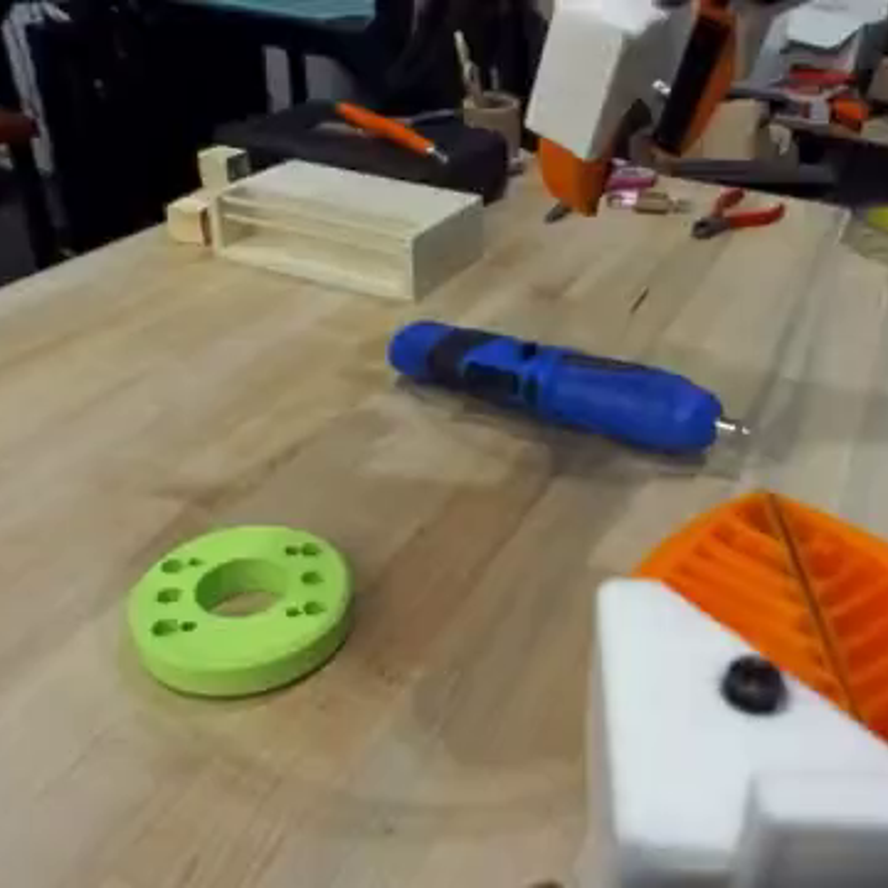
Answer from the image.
In real life, the screwdriver at pixel (630, 403) is about two hundred twenty-one millimetres long.
In real life, the wooden block at pixel (378, 235) is about two hundred twelve millimetres long.
The real-world width of the screwdriver at pixel (630, 403) is close to forty millimetres.
Going straight from the wooden block at pixel (378, 235) to the screwdriver at pixel (630, 403) covers two hundred seventy-seven millimetres.
